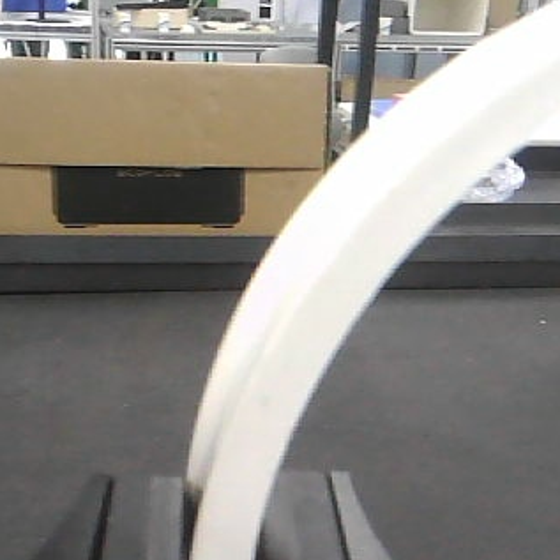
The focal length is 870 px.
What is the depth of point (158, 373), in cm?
88.8
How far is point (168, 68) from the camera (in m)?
1.021
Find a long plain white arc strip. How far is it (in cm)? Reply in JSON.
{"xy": [408, 170], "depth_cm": 8.5}
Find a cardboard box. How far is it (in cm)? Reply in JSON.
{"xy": [75, 145], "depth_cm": 103.2}
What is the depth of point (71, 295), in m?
1.072
